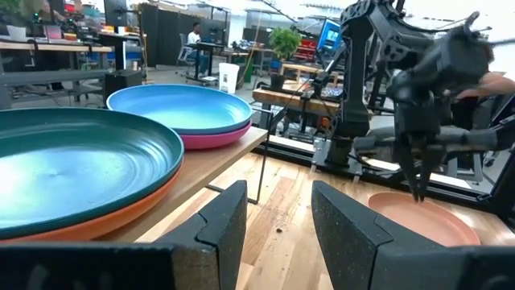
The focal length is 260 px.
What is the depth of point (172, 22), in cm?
456.9
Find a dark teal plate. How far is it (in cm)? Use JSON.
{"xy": [88, 158], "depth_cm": 24.0}
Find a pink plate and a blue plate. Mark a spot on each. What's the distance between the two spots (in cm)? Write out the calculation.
Pink plate: pixel (195, 141), depth ≈ 30.7 cm
Blue plate: pixel (197, 109), depth ≈ 42.7 cm
Offset across the image ≈ 6.0 cm
Depth offset = 42.7 - 30.7 = 12.0 cm
Straight-line distance = √(offset across the image² + depth offset²) = √(6.0² + 12.0²) = 13.4 cm
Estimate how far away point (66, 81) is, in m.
2.985
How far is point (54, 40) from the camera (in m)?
2.799
